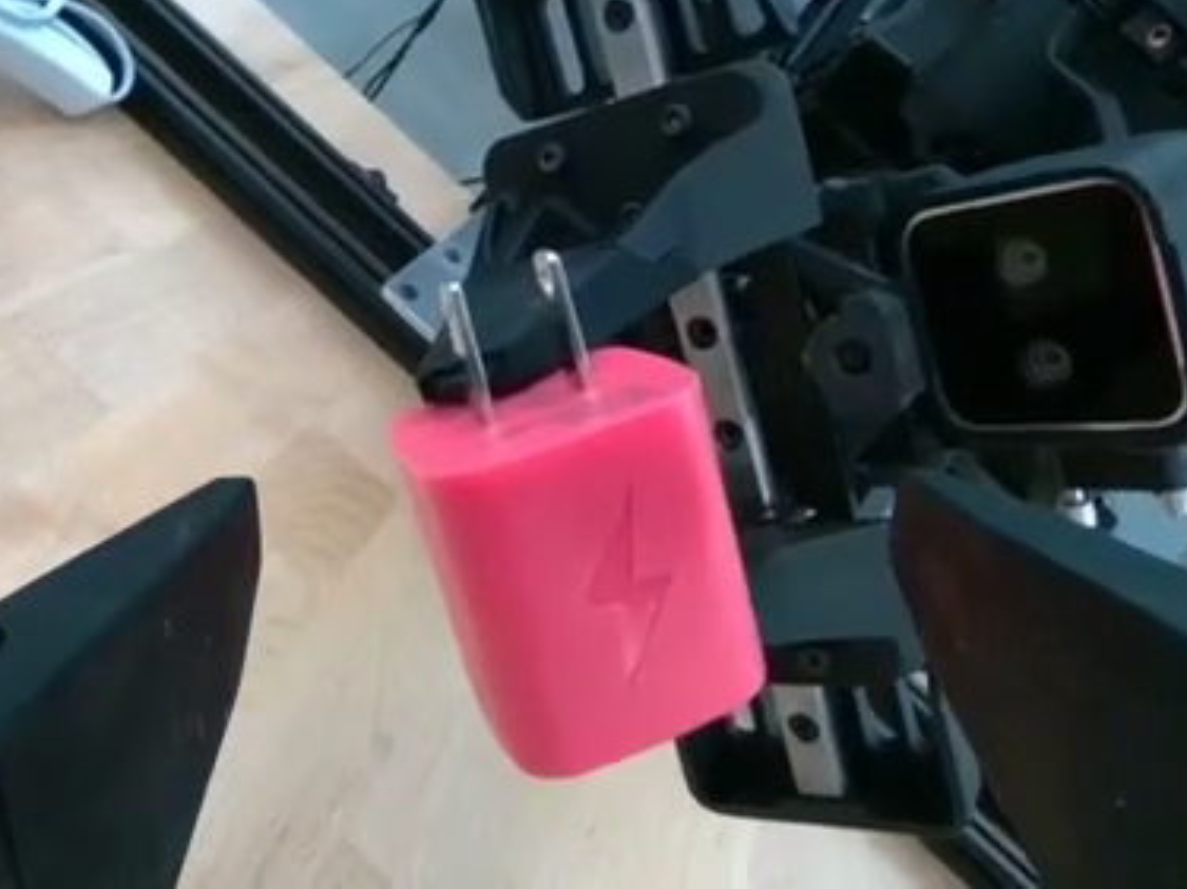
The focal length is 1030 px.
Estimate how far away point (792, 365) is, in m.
0.19
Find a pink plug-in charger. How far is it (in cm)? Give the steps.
Pixel: (565, 476)
Endpoints: (433, 554), (717, 464)
Size in pixels = √((717 − 433)² + (554 − 464)²) = 298 px
Physical size ≈ 3.4 cm
Distance = focal length × physical size / size in pixels = 1030 × 3.4 / 298 = 11.8 cm
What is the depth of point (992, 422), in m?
0.19
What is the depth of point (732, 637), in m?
0.12
